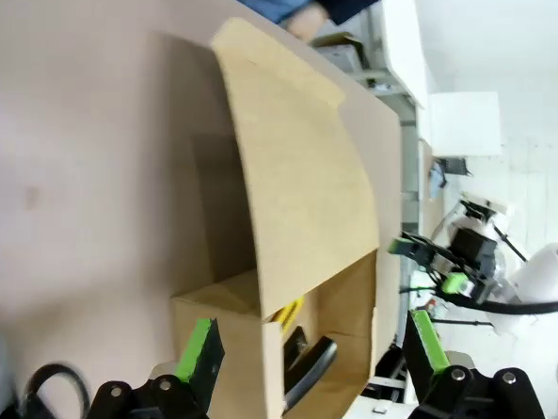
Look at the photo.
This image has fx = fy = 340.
<question>Is the point at [239, 316] nearer the camera than the point at [354, 137] is? Write 1 for yes and 0 for no.</question>
<answer>1</answer>
<question>what depth is the point at [259, 121] at</question>
<answer>The camera is 22 centimeters from the point at [259, 121].</answer>
<question>Quick one: depth of the point at [531, 355]?</question>
<answer>The camera is 249 centimeters from the point at [531, 355].</answer>
<question>Report the depth value at the point at [554, 144].</question>
<answer>229 centimeters.</answer>
<question>From this vantage point, how far off is the point at [45, 1]?</question>
<answer>14 centimeters from the camera.</answer>
<question>From the camera, how far is the point at [336, 310]?</question>
<answer>I'd estimate 43 centimeters.</answer>
